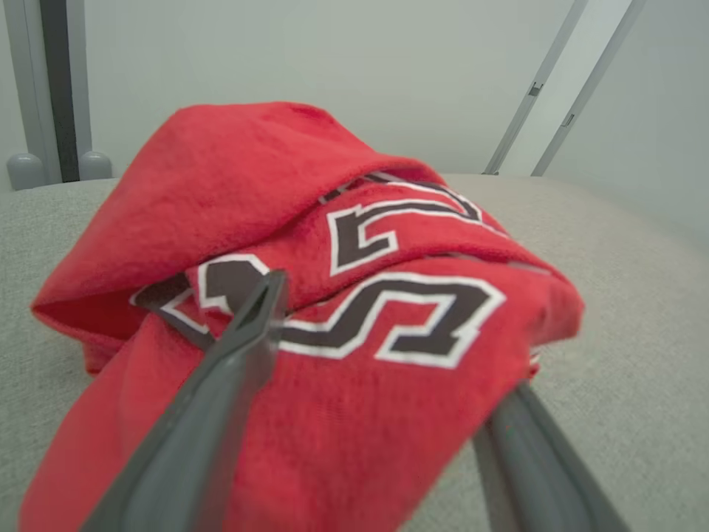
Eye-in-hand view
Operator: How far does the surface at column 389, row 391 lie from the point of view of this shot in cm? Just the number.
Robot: 7.3
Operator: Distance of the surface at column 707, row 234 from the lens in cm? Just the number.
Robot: 74.4
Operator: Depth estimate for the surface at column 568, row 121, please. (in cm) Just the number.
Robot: 102.8
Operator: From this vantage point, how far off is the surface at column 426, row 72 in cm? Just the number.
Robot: 77.0
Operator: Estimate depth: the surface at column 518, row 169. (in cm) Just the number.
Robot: 117.1
